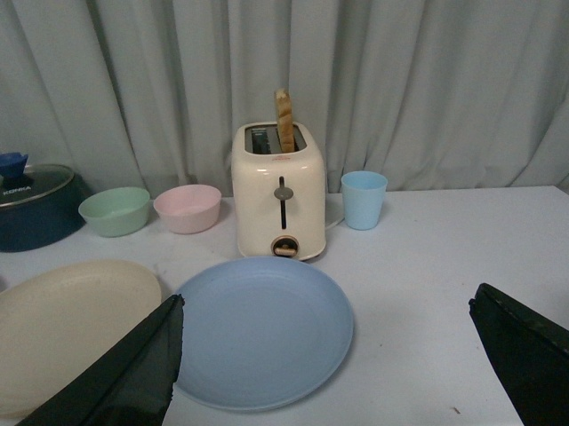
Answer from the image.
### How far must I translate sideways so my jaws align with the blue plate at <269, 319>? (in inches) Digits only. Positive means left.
+1.1

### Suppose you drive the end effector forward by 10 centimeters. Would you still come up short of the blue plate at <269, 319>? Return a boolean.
true

